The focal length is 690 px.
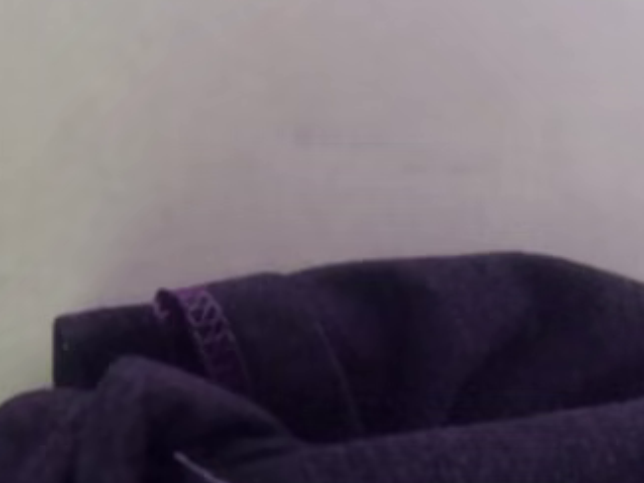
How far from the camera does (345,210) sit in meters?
0.165

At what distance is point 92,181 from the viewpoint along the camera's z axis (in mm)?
153

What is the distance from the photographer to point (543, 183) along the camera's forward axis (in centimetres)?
18.0

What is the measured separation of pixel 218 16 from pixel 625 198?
0.406 feet

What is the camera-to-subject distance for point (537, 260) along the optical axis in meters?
0.158

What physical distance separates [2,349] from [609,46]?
0.195 meters

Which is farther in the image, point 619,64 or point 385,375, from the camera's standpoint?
point 619,64

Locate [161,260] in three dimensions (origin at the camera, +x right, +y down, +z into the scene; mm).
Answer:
(-37, 4, 153)

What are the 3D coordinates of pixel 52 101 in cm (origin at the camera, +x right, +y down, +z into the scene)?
(-6.4, -3.5, 15.5)

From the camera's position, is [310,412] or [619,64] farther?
[619,64]

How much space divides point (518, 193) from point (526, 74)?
3.6 centimetres

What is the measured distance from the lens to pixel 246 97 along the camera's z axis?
166 mm

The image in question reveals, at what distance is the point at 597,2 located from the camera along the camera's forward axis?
20.1 centimetres

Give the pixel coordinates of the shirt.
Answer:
(504, 464)

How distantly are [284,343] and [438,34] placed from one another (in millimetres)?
100

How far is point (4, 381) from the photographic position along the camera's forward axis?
0.139 meters

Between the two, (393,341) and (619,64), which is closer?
(393,341)

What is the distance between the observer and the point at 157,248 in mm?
153
